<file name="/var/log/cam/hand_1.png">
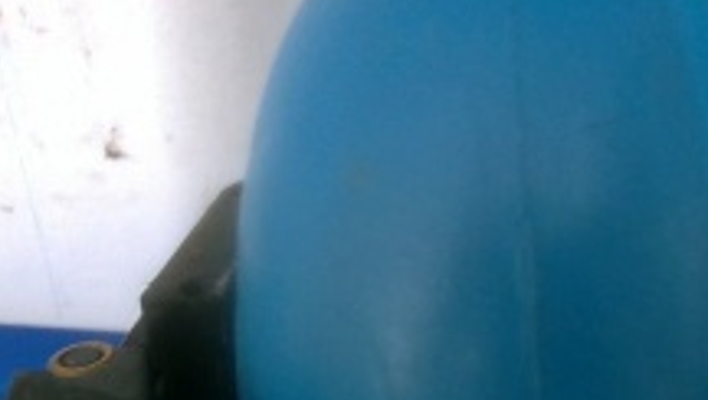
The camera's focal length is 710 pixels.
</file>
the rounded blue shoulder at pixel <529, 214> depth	0.065 m
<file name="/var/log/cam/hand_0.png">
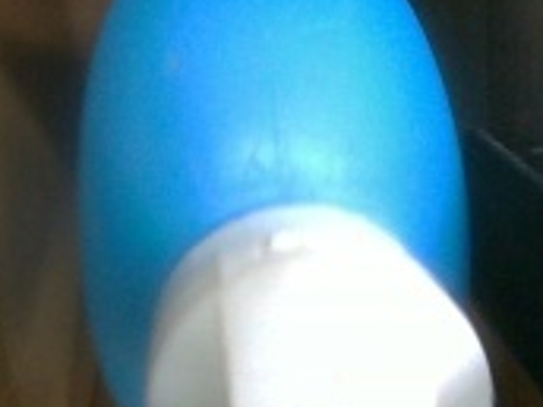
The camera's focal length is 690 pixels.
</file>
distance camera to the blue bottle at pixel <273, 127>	0.069 m
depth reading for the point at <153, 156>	0.070 m
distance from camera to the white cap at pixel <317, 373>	0.054 m
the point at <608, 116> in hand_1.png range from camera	0.067 m
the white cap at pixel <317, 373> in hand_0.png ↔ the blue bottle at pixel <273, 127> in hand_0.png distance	0.026 m
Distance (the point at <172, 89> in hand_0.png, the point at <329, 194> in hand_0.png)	0.020 m
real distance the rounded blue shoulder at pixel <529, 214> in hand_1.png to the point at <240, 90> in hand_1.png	0.222 m
